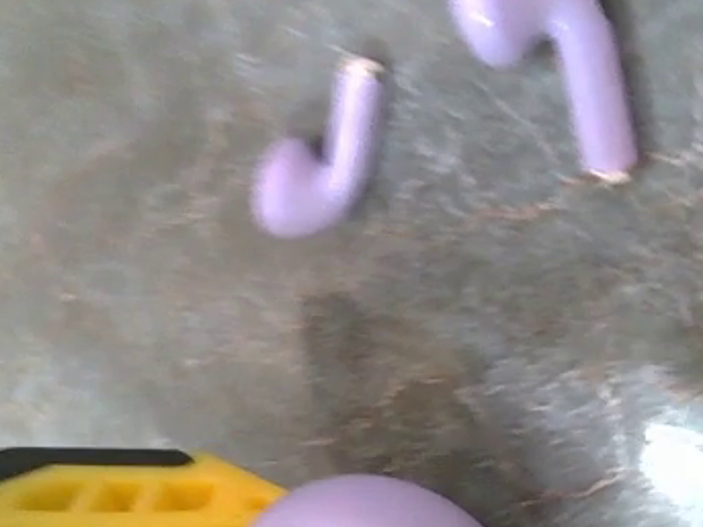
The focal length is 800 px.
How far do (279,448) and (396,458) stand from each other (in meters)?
0.038

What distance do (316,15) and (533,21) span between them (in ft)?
0.156

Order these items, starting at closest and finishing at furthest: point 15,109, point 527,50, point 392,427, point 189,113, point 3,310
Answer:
point 527,50, point 392,427, point 189,113, point 15,109, point 3,310

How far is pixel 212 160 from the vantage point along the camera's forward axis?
0.162 m

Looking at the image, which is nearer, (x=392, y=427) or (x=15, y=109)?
(x=392, y=427)

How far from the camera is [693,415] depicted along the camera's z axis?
96 millimetres

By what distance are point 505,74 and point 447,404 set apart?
2.12 inches

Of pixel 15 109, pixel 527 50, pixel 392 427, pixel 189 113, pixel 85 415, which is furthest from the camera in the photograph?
pixel 85 415

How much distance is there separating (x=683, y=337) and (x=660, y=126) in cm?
2.6

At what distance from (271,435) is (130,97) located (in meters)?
0.077

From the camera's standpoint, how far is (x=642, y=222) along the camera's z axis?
95 millimetres

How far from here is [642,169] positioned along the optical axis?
9.3 cm

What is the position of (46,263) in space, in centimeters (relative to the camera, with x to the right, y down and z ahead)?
(-8.5, 0.1, 23.9)

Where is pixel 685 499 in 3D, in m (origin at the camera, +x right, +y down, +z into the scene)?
(0.044, 0.031, 0.099)

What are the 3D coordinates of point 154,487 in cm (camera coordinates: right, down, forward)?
(-3.5, 4.0, 14.5)

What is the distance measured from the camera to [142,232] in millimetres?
191

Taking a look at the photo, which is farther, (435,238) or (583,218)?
(435,238)

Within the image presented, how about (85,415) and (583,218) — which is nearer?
(583,218)

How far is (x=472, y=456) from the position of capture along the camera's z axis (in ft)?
0.422

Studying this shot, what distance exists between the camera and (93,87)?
7.41 inches

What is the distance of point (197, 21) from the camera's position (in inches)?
6.01

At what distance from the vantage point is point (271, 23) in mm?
137

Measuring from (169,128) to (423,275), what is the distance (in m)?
0.071
